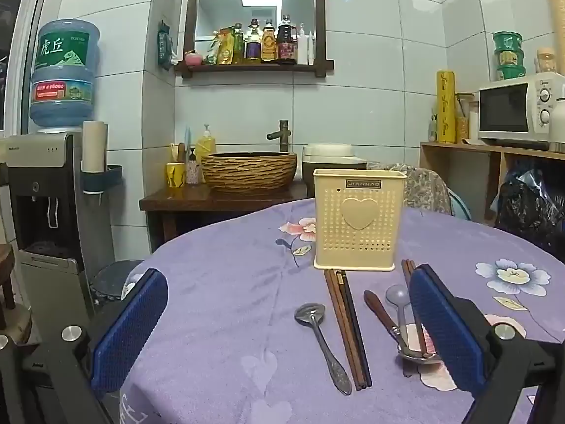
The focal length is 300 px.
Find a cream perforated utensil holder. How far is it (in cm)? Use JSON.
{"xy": [360, 205], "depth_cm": 44.2}
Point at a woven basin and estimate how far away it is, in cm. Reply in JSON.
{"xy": [226, 171], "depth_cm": 105.2}
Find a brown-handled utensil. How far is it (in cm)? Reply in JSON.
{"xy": [370, 298], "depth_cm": 35.6}
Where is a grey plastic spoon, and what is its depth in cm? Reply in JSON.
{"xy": [310, 313], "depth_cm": 33.7}
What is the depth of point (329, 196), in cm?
44.9
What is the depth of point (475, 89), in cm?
124.4
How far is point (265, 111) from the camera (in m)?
1.441
